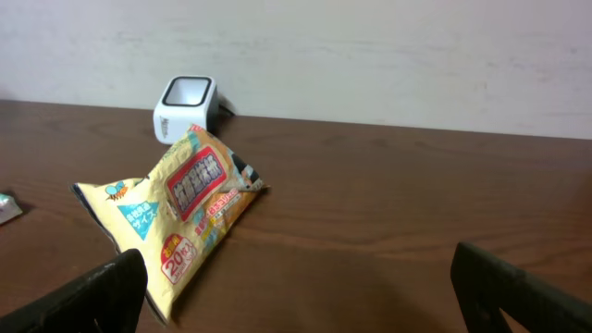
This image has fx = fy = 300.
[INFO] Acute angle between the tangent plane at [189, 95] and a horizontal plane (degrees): 19 degrees
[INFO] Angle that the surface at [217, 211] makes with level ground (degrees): 56 degrees
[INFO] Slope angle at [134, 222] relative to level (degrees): 51 degrees
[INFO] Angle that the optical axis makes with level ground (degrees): 32 degrees
